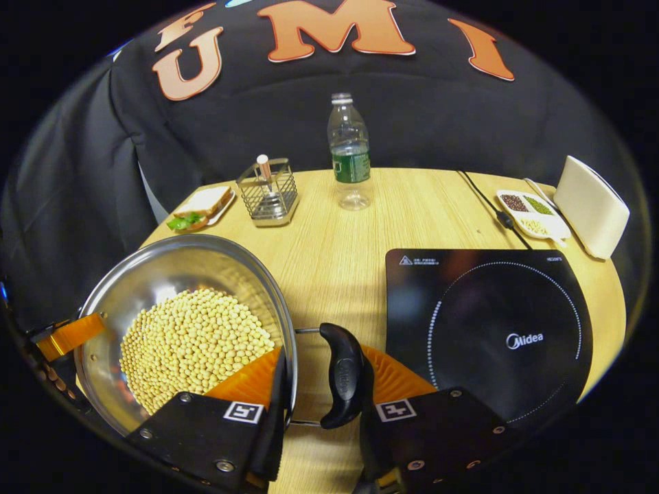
Quick one: the steel pot near <172, 275> nearer the lens than the plate near <225, 207>? Write 1 for yes and 0 for no.
Answer:
1
I'd like the distance from the camera to the black induction cooktop near <488, 328>.
Answer:
145 mm
Is the camera more than 50 mm away from the black handle near <346, 374>? Write 1 for yes and 0 for no.
Answer:
1
Depth comparison between the surface at <301, 308> and the surface at <419, 335>: which is farther?
Answer:
the surface at <301, 308>
Tell me whether the surface at <180, 314> is closer to the camera than the surface at <361, 271>. Write 1 for yes and 0 for no.
Answer:
1
From where this photo was taken, how far away is the surface at <226, 384>?
Answer:
78 mm
Give me the range from the camera to the surface at <280, 140>.
Answer:
527 mm
